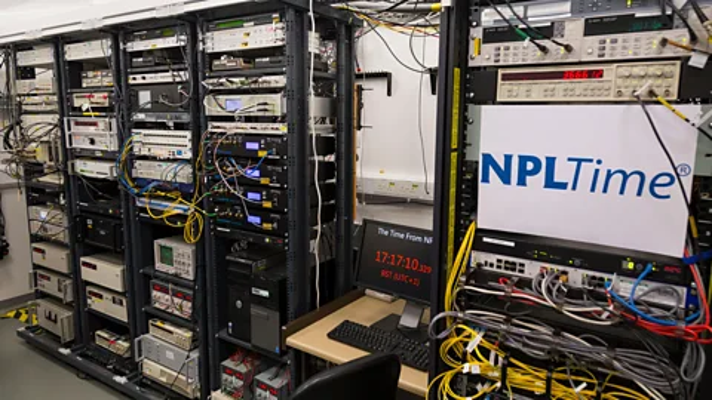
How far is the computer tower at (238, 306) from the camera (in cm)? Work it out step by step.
Endpoints: (238, 271), (238, 339)
Physical span ≈ 33.4 cm
Span in pixels = 339 - 271 = 68 px
Focal length ≈ 470 px
Depth = focal length * physical span / span in pixels = 470 * 33.4 / 68 = 230.9 cm
